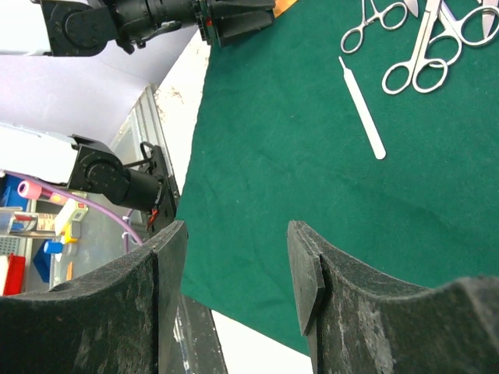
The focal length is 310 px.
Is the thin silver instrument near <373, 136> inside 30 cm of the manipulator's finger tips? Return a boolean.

true

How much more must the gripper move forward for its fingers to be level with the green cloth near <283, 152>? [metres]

approximately 0.165 m

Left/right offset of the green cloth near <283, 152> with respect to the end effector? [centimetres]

right 4.5 cm

